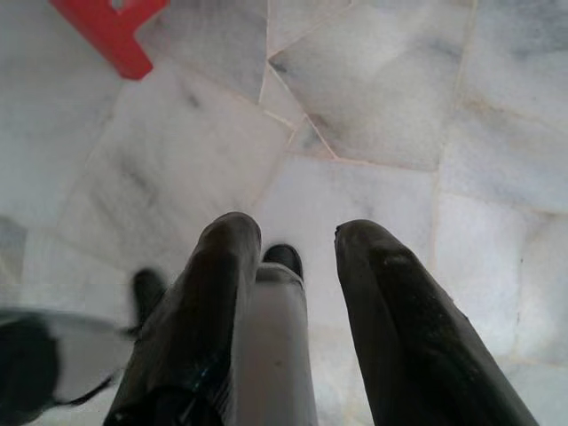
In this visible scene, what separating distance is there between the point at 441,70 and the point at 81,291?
0.732 metres

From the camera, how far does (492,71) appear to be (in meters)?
0.585

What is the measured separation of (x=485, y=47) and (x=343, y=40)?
0.237 m

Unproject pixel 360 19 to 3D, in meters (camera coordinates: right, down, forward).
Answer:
(0.135, -0.320, 0.597)

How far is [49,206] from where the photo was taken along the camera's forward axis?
63.6cm

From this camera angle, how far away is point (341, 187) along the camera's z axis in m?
0.599

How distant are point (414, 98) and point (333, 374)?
486mm

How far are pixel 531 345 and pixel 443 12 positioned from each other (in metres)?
0.571

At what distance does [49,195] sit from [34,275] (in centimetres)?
14.7

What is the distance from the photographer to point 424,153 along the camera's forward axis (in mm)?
591

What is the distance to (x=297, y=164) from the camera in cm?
60.5

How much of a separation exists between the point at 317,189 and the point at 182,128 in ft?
0.843

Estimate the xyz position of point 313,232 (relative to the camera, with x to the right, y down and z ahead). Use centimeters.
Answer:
(5.5, 3.9, 60.3)

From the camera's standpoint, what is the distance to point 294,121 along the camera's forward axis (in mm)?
605

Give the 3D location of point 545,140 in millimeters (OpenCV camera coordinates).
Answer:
(436, -113, 580)

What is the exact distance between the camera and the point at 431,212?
589mm

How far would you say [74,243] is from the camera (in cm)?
63.3

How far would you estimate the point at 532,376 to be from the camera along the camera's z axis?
0.579 m
